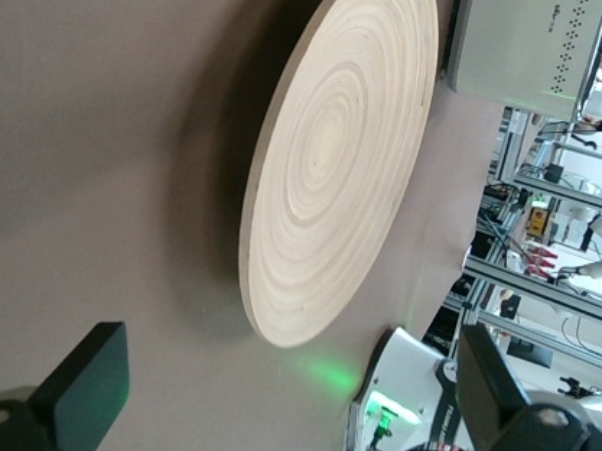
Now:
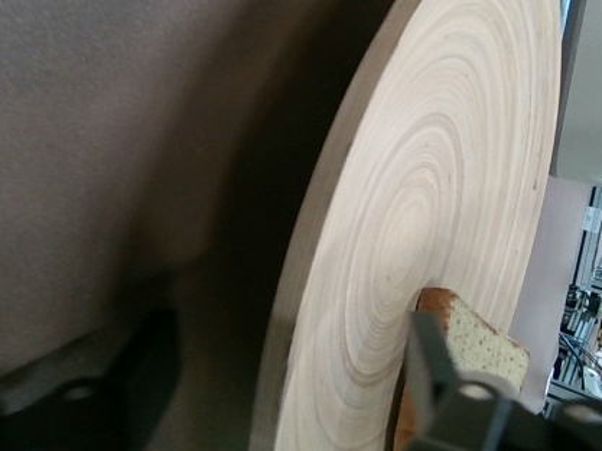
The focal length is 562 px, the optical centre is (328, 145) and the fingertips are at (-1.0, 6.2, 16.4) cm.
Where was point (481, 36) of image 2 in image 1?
[375, 13]
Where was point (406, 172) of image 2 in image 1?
[325, 99]
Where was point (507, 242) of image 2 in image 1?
[402, 140]
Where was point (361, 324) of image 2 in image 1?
[297, 189]
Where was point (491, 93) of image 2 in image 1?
[386, 44]
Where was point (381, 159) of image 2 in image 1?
[307, 94]
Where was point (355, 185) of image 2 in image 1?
[291, 110]
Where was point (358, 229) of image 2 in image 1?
[294, 134]
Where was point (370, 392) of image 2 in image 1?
[304, 230]
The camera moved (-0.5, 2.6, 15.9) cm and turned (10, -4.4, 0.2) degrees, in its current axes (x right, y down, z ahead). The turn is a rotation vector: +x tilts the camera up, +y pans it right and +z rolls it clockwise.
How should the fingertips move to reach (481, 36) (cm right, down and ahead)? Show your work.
Match in image 1: (375, 13)
Lens distortion: small
Without the rotation = (375, 13) rotated by (-10, 4.4, -0.2) degrees = (417, 112)
Disparity in y = 112 - 36 = 76 px
Pixels from centre = 112 - 145 = -33 px
Depth = (focal length × move down - pixels from centre × move ahead) / disparity = (562 × 2.6 - (-33) × 15.9) / 76 = (1461.2 - (-524.7)) / 76 = 1985.9 / 76 = 26.1 cm
Right of the camera = (x - centre x) × depth / focal length = (481 - 328) × 26.1 / 562 = 7.1 cm
Down from the camera = (y - centre y) × depth / focal length = (36 - 145) × 26.1 / 562 = -5.1 cm
From the fingertips = (right, down, depth) - fingertips = (7.1, -5.1, 26.1) - (-1.0, 6.2, 16.4) = (8.1, -11.3, 9.7) cm
If I closed now, would that point be between the fingertips? no
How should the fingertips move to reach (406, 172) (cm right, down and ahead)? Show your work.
Match in image 1: (325, 99)
Lens distortion: small
Without the rotation = (325, 99) rotated by (-10, 4.4, -0.2) degrees = (368, 197)
Disparity in x = 368 - 406 = -38 px
Pixels from centre = 368 - 328 = 40 px
Depth = (focal length × move right - pixels from centre × move ahead) / disparity = (562 × (-0.5) - 40 × 15.9) / (-38) = (-281 - 636) / (-38) = -917 / (-38) = 24.1 cm
Right of the camera = (x - centre x) × depth / focal length = (406 - 328) × 24.1 / 562 = 3.3 cm
Down from the camera = (y - centre y) × depth / focal length = (172 - 145) × 24.1 / 562 = 1.2 cm
From the fingertips = (right, down, depth) - fingertips = (3.3, 1.2, 24.1) - (-1.0, 6.2, 16.4) = (4.3, -5.0, 7.7) cm
If I closed now, would that point be between the fingertips? no
